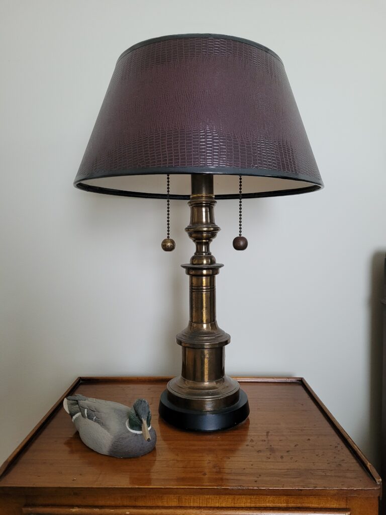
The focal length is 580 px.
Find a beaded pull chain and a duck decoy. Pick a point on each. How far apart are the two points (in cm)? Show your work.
Beaded pull chain: pixel (168, 240), depth ≈ 103.2 cm
Duck decoy: pixel (112, 426), depth ≈ 91.5 cm
Offset across the image ≈ 30.4 cm
Depth offset = 103.2 - 91.5 = 11.7 cm
Total distance = √(offset across the image² + depth offset²) = √(30.4² + 11.7²) = 32.6 cm
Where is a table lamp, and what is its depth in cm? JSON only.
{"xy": [201, 161], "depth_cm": 79.5}
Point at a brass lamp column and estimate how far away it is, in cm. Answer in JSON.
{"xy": [202, 334], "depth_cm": 99.9}
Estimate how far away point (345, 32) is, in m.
1.258
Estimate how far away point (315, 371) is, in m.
1.303
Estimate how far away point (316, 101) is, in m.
1.258
